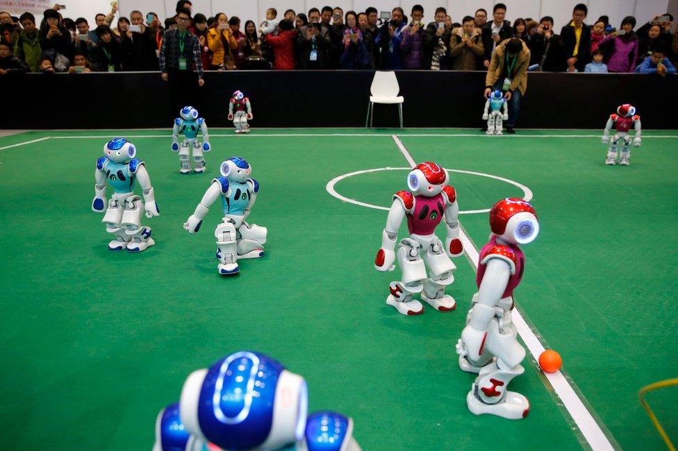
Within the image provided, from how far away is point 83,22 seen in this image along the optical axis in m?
13.8

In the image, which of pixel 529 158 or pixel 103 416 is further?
pixel 529 158

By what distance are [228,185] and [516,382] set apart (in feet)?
9.85

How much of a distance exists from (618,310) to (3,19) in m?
14.7

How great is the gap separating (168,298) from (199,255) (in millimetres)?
945

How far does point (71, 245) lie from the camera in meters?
5.55

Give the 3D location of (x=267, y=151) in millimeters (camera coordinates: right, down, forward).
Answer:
(-1411, -1452, 10305)

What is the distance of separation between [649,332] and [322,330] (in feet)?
7.93

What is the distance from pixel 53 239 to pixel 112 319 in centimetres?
220

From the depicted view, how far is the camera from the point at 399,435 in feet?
9.41

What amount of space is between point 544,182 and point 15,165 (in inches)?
348

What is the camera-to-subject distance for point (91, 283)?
468cm

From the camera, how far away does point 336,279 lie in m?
4.77

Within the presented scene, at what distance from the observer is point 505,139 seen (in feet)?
38.4

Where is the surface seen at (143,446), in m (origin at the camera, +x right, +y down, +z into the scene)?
(-1.04, 1.18, 2.80)

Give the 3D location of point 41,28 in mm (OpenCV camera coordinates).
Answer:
(-7108, -4703, 12539)

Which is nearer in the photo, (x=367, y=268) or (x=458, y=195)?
(x=367, y=268)

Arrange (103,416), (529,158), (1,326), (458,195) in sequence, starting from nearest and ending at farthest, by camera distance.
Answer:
(103,416)
(1,326)
(458,195)
(529,158)

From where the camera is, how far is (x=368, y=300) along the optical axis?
14.4 feet

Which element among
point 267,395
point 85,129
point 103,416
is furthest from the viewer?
point 85,129

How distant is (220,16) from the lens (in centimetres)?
1312

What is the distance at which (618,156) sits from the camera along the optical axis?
31.3 ft

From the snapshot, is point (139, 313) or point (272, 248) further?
point (272, 248)
